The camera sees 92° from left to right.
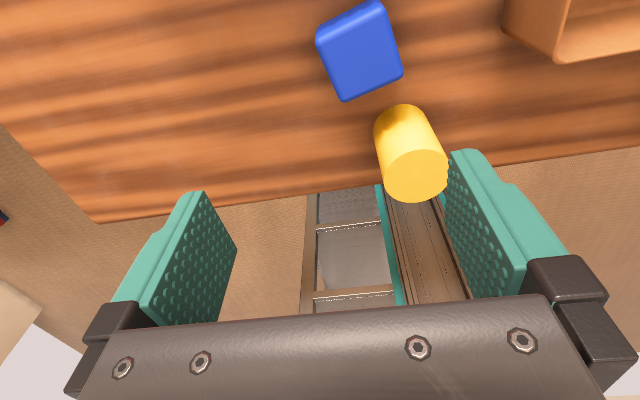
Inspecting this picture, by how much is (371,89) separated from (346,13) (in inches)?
2.59

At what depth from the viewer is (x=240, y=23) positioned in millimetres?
284

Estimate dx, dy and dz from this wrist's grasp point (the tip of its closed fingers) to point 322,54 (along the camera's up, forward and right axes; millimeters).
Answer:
(121, 122, -2)

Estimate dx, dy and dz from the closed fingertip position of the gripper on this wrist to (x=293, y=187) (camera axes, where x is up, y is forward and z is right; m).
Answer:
(0.019, 0.276, -0.038)

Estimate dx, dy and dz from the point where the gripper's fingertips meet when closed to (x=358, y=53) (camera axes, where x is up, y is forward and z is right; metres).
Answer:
(0.121, 0.120, 0.027)

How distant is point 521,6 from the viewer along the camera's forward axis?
241 mm

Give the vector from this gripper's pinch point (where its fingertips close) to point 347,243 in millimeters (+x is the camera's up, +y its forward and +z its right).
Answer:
(-148, 956, 92)

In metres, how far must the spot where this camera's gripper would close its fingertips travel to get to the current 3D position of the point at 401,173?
0.17

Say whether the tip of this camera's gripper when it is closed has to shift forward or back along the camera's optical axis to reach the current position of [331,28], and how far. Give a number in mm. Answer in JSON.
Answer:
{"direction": "forward", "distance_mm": 117}

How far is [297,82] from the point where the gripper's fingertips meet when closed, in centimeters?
22.5

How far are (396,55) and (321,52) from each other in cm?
6.1

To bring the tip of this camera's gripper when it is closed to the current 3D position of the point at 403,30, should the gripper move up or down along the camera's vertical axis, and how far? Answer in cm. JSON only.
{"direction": "up", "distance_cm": 15.8}

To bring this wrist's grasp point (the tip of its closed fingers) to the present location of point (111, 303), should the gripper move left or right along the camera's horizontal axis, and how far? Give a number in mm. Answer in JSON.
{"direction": "left", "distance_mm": 62}

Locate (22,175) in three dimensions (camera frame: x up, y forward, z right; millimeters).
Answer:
(111, 1413, -1346)

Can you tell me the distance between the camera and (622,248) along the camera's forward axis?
5.463 ft

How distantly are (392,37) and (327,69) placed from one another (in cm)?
5.6

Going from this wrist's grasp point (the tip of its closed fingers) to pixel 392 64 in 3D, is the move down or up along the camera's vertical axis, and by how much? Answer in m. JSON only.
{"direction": "up", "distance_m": 0.114}

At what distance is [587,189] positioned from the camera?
4.626 feet

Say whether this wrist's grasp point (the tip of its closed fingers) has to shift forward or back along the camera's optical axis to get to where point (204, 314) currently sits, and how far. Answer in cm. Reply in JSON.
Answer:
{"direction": "back", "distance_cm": 1.8}

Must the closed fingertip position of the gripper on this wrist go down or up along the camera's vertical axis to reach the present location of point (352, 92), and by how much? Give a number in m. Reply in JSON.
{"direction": "up", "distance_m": 0.097}
